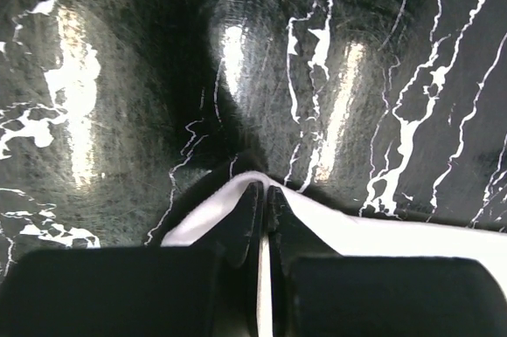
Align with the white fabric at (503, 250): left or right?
right

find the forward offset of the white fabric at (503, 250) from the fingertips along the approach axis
0.8in

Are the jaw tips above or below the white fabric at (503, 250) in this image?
above

